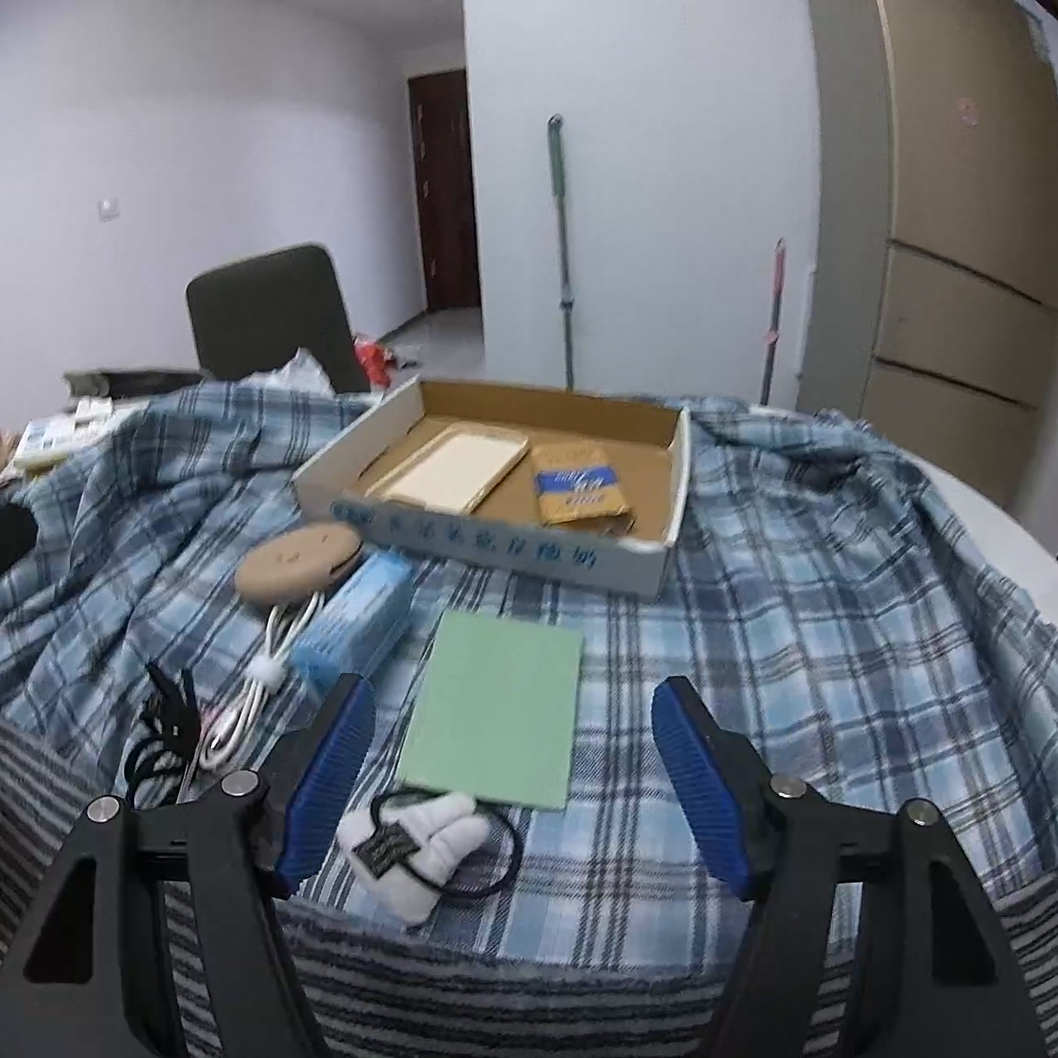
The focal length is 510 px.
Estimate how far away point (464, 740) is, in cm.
20.0
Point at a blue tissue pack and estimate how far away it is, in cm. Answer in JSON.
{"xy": [355, 619], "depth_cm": 21.2}
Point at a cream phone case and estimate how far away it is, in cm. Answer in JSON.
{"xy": [458, 467], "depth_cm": 37.7}
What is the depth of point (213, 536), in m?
0.328
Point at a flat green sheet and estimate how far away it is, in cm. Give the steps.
Position in the image: (499, 710)
Opposite edges: (414, 695), (575, 723)
Apparent span = sqrt((575 - 414)**2 + (723 - 695)**2) = 163 px
Real span ~ 7.1 cm
Distance = focal length * real span / apparent span = 510 * 7.1 / 163 = 22.2 cm
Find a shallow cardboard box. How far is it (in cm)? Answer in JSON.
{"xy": [511, 557], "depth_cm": 28.1}
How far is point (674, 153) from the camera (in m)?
0.952
